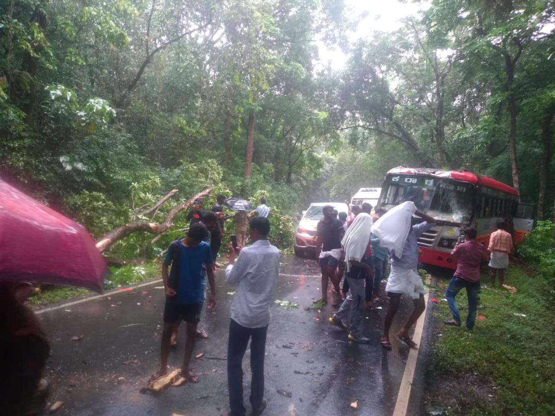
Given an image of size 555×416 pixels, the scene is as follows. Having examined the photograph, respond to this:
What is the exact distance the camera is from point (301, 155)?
95.7 ft

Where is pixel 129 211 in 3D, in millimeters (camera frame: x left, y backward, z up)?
(3925, -10195, -86)

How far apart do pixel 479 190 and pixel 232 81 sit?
9483 mm

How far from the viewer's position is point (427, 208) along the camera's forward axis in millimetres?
11078

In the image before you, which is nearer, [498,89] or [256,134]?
[498,89]

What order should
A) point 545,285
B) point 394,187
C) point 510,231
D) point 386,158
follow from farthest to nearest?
point 386,158
point 510,231
point 394,187
point 545,285

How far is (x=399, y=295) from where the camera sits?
17.7 ft

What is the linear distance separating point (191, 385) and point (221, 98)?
12.9 metres

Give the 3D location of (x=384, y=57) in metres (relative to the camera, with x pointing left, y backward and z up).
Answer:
(-6.16, -22.09, 8.66)

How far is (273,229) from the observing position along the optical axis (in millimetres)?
14328

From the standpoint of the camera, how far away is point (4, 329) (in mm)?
1851

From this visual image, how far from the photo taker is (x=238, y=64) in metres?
13.1

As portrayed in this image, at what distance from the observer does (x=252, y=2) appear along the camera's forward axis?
12.7m

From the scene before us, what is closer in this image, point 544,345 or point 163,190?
point 544,345

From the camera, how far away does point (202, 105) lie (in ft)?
54.6

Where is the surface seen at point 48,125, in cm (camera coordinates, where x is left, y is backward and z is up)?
(628, -1054, 225)

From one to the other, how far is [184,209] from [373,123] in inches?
661

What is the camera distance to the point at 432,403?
421 centimetres

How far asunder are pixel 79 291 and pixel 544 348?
7.92m

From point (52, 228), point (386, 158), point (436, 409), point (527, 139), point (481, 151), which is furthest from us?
point (386, 158)

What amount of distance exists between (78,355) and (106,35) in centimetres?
954

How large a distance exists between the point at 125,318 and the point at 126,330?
0.56 meters
